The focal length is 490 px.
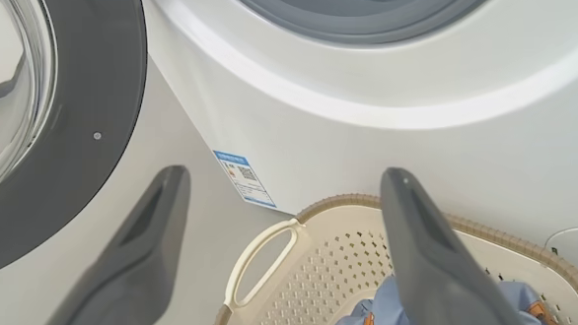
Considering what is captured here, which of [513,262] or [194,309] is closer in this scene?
[513,262]

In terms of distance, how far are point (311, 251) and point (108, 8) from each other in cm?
30.8

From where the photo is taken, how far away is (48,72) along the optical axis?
407 mm

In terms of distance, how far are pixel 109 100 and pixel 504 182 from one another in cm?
35.5

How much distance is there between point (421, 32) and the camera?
0.353 m

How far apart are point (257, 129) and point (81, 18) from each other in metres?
0.221

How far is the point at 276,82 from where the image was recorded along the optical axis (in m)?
0.471

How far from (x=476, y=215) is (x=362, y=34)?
0.194 m

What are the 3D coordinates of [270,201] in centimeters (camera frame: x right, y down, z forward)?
(-2.6, 5.2, 67.2)

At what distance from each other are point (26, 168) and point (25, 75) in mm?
89

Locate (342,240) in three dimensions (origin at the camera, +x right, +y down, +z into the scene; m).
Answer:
(0.054, 0.080, 0.518)

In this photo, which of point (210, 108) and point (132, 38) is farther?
point (210, 108)

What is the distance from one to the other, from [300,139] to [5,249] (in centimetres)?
30.6

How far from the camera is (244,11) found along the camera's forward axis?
0.429 metres

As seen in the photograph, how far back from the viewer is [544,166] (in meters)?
0.363

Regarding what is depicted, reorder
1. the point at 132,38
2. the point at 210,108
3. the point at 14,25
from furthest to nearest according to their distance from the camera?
the point at 210,108, the point at 132,38, the point at 14,25

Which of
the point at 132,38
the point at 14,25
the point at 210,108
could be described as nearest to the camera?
the point at 14,25

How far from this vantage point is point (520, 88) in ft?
1.105

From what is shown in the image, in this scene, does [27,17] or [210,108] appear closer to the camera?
[27,17]

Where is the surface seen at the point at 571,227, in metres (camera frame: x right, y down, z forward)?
(0.222, 0.051, 0.397)

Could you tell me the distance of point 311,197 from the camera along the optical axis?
597 millimetres

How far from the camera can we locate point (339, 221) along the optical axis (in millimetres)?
506

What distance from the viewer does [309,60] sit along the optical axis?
17.12 inches
